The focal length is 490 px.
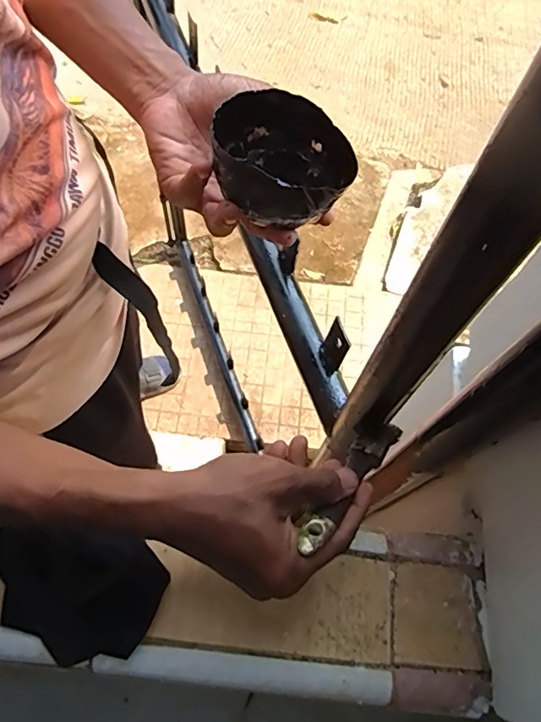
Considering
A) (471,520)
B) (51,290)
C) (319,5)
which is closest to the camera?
(51,290)

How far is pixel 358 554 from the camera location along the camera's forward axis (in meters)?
0.36

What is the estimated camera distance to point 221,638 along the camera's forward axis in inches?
13.01

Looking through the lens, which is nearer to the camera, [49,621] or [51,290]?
[49,621]

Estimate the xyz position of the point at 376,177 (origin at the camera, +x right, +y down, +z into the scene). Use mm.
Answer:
(361, -622, 1669)

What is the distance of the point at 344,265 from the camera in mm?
1498

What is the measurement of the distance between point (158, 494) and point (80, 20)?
0.32 meters

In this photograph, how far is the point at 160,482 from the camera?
26.8 centimetres

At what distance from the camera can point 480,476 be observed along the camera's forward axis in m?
0.38

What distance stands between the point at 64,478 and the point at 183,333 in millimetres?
1117

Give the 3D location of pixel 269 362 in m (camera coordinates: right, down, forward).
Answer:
(-0.004, 0.004, 1.366)

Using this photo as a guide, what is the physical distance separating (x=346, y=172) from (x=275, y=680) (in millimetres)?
336

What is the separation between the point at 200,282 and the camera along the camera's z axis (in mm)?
1419

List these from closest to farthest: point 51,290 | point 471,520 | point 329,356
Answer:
point 51,290 < point 471,520 < point 329,356

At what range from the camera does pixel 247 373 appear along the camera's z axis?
134.4 centimetres

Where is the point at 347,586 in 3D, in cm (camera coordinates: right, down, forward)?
(5.5, 16.1, 35.1)

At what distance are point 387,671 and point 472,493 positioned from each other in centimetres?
14.9

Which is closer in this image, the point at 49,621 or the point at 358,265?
the point at 49,621

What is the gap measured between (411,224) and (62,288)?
1.39 metres

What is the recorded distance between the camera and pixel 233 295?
1.45 meters

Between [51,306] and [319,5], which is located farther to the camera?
[319,5]

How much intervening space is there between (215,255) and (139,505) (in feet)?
4.23

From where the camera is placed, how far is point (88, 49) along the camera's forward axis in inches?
13.68
